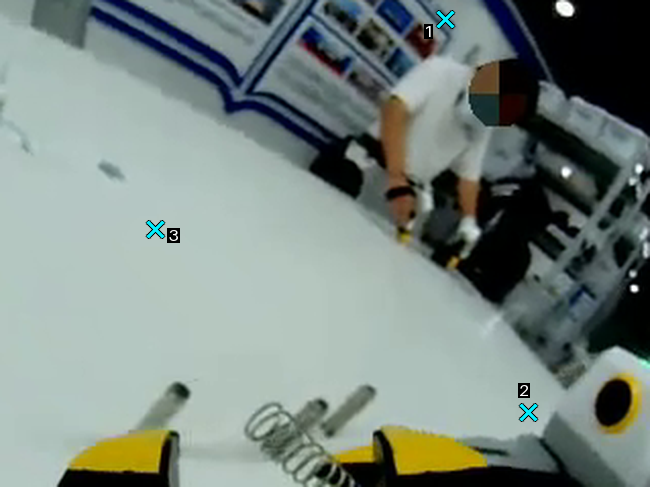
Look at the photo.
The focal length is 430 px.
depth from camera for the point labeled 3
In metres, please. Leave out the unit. 0.43
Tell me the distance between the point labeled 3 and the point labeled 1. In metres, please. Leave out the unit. 2.74
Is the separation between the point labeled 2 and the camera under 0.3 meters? No.
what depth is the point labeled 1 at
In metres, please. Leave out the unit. 2.53
